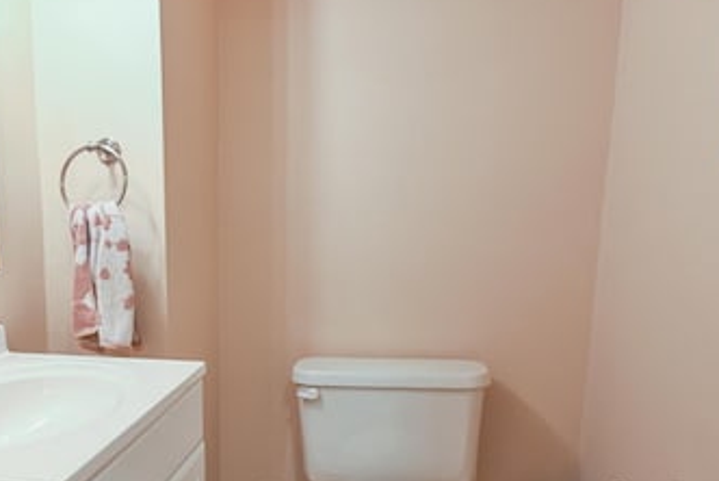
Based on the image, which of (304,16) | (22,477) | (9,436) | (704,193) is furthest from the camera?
(304,16)

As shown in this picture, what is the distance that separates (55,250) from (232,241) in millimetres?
577

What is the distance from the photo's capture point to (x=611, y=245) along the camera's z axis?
6.17 ft

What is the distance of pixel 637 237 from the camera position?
1.70 m

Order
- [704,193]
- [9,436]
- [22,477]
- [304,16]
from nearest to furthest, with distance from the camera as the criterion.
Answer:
1. [22,477]
2. [9,436]
3. [704,193]
4. [304,16]

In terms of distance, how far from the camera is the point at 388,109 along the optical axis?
196cm

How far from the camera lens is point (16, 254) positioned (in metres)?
1.45

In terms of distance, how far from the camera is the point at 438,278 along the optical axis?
1.97m

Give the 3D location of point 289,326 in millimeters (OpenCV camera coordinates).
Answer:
(-228, 275, 1981)

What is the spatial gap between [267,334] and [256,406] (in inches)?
9.6

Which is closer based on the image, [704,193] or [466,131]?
[704,193]

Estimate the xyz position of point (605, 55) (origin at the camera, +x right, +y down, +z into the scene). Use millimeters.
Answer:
(647, -487, 1953)

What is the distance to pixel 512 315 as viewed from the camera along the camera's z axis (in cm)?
198

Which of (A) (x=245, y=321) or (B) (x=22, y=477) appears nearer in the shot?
(B) (x=22, y=477)

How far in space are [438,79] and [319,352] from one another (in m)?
0.87

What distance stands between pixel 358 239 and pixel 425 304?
284 millimetres

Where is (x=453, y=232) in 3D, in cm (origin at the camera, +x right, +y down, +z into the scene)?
(27, -1, 197)

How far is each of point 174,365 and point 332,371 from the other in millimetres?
583

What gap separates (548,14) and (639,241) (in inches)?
27.5

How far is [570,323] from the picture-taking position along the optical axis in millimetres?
1981

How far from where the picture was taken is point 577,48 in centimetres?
195

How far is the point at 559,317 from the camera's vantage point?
198 centimetres
